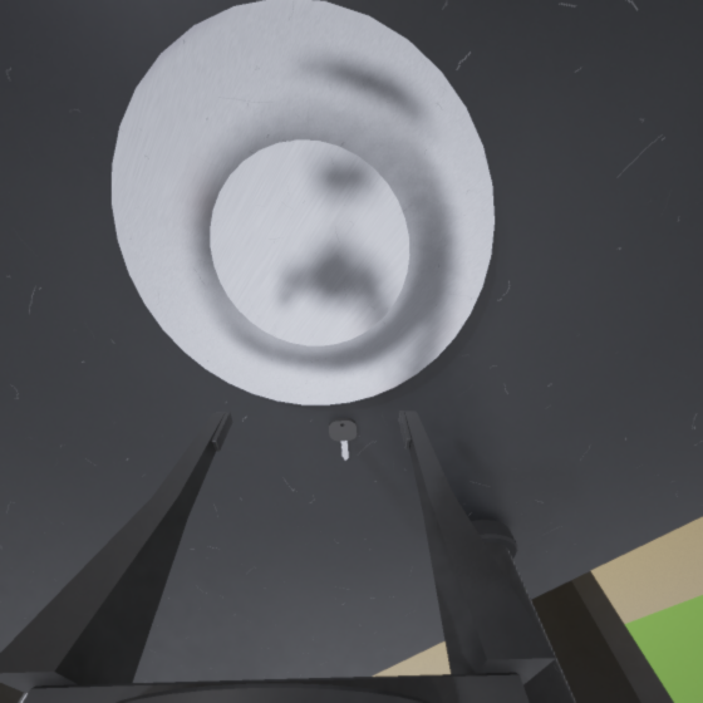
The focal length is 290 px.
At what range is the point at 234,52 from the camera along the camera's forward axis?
137 millimetres

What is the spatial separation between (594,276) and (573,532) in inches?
13.98

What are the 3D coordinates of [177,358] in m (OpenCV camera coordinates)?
(-0.142, 0.006, 0.237)

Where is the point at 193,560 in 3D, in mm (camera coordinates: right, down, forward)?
(-214, 284, 396)

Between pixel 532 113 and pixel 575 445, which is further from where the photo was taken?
pixel 575 445

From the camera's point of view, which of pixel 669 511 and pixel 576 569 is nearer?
pixel 669 511

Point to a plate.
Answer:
(303, 201)

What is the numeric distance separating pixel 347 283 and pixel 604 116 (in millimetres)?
173

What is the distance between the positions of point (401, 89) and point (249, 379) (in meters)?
0.204

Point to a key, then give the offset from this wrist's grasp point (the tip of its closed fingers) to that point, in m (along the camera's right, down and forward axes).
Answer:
(343, 432), offset (0.011, 0.043, 0.123)

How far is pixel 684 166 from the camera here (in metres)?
0.177

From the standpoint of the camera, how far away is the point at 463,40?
0.484 ft

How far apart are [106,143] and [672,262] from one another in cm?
37.3

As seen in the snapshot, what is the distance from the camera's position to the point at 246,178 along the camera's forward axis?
0.564ft

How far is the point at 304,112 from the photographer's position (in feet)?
0.505

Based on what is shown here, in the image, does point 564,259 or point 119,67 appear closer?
point 119,67

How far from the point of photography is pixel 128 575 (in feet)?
0.273

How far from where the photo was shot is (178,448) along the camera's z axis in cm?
28.9

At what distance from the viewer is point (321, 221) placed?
184mm
